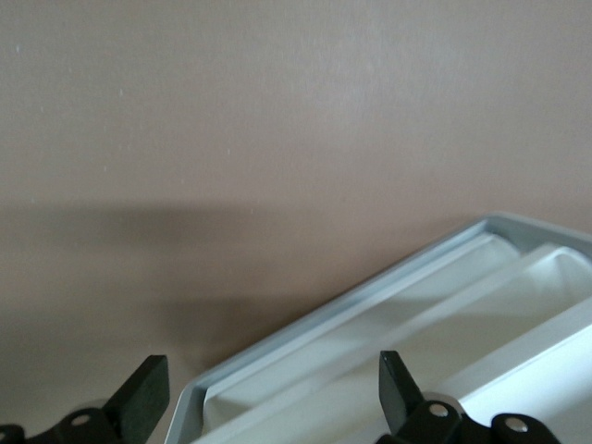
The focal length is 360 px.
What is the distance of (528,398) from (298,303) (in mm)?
170

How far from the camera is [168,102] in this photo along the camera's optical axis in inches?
9.41

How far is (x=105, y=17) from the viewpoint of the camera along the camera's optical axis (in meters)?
0.222

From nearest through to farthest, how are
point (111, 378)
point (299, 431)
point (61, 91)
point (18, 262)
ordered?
point (299, 431) < point (61, 91) < point (18, 262) < point (111, 378)

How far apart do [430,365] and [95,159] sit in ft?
0.816

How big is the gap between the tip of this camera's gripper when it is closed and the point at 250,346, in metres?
0.137

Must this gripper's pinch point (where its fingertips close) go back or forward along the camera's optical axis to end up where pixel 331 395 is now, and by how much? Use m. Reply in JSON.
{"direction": "forward", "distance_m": 0.036}

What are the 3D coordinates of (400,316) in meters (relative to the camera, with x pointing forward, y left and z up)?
(0.253, -0.072, -0.064)

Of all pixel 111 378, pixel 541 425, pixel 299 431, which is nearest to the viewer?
pixel 541 425

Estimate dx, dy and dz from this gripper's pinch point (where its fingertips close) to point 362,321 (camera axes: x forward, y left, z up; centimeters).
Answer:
(9.6, -5.6, -0.7)

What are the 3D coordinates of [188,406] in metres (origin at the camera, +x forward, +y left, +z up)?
(0.256, 0.080, -0.130)

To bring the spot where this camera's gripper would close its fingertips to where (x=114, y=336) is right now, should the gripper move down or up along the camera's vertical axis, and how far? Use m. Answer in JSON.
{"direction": "down", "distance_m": 0.024}

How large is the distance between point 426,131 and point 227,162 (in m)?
0.146

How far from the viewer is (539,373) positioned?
0.469ft

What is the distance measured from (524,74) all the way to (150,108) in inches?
10.39

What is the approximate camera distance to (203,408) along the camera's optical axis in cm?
26.4

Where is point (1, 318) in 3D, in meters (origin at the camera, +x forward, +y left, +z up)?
(0.268, 0.224, -0.070)

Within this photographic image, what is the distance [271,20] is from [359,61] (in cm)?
6.4

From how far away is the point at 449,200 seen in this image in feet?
0.904

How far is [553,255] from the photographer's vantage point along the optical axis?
198 mm

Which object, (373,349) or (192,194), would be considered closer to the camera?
(373,349)

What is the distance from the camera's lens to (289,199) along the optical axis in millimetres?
264

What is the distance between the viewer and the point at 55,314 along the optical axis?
0.888 feet

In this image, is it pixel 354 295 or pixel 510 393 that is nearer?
pixel 510 393

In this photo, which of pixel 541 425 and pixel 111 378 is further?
pixel 111 378

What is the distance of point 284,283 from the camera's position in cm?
28.1

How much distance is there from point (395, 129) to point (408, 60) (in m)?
0.046
